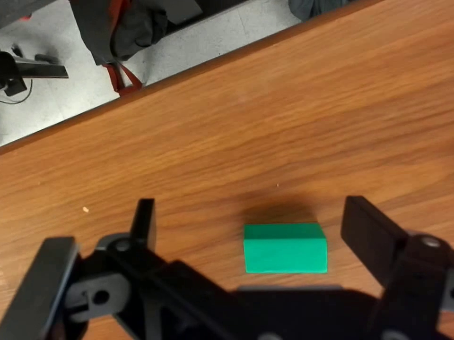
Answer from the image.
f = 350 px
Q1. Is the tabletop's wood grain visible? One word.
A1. Yes

Q2. longest dimension the green block at (286, 255)
Report lengths in centimetres. No need to be exact. Reply in plain English.
A2. 6 cm end to end.

Q3. Estimate the green block at (286, 255)'s real width, not how big it looks in the image. Report lengths in centimetres. No need to be exact. Reply in plain English.
A3. Around 4 cm across.

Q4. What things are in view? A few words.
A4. Green block, wooden table, black gripper, dark bag-like item, grey floor

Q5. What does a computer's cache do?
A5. It keeps frequently used data close at hand so it can be accessed faster.

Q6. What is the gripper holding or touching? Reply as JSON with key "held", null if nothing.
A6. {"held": null}

